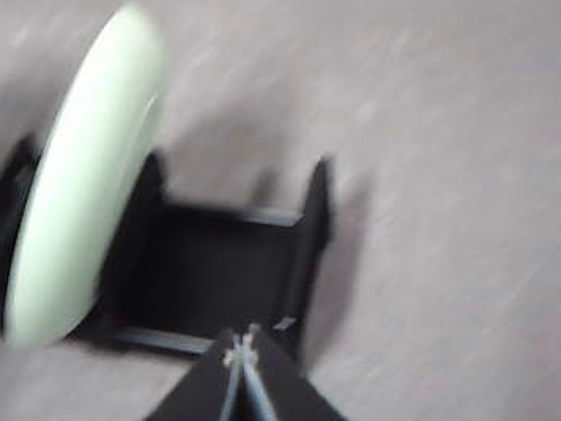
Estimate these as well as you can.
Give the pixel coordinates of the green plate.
(87, 172)
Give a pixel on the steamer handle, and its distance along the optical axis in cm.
The camera can't see the steamer handle from here.
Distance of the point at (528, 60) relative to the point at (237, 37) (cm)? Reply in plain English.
Roughly 24.6 cm in a straight line.
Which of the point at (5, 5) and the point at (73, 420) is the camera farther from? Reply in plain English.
My answer is the point at (5, 5).
